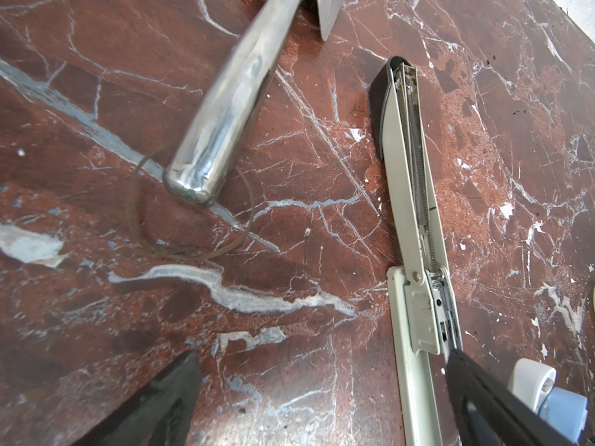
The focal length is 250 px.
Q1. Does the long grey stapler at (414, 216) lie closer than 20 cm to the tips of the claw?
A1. Yes.

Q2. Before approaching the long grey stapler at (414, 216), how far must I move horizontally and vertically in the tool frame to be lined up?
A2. It's 2.4 in right and 0.8 in up.

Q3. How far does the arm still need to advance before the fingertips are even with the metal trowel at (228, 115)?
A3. Around 2.5 in forward.

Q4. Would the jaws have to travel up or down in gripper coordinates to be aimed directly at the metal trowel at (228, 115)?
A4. It's up in the gripper's frame.

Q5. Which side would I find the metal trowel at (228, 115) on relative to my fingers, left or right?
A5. From what I can see, left.

